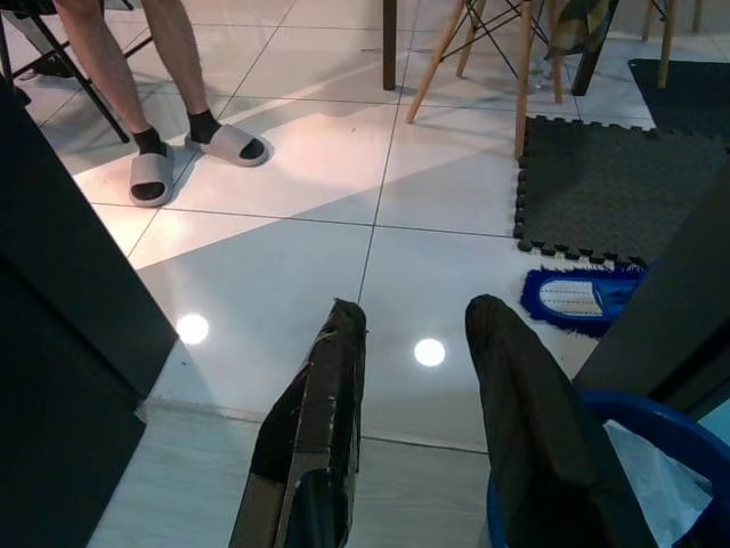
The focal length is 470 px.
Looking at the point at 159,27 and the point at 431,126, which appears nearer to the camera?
the point at 159,27

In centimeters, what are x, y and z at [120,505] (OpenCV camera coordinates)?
(-38.9, 35.8, 73.2)

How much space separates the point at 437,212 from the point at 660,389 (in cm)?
66.1

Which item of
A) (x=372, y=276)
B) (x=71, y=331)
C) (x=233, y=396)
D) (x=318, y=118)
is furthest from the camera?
(x=318, y=118)

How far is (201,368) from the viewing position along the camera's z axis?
876 mm

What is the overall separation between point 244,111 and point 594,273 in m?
1.07

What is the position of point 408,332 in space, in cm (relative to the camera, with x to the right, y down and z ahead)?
(7.7, 11.0, 91.2)

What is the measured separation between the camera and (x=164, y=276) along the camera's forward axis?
3.321ft

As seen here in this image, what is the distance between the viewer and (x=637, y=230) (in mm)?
1064

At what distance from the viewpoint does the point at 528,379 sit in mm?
74

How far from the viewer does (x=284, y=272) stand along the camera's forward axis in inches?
39.93

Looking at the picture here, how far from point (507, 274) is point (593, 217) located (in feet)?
0.92

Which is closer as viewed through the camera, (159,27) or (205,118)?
(159,27)

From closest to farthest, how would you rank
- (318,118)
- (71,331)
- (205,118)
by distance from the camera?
(71,331) → (205,118) → (318,118)

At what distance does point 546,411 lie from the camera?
0.07 metres

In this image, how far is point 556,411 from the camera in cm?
6.9

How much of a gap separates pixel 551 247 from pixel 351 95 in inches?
31.66

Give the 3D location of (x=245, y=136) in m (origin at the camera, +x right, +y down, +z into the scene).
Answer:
(-0.329, -0.373, 1.248)

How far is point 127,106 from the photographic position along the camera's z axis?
1.11 m

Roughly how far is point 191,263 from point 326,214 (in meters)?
0.33

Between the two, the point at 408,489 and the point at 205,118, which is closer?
the point at 408,489

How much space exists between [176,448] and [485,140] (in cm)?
106.3

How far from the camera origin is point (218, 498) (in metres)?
0.73
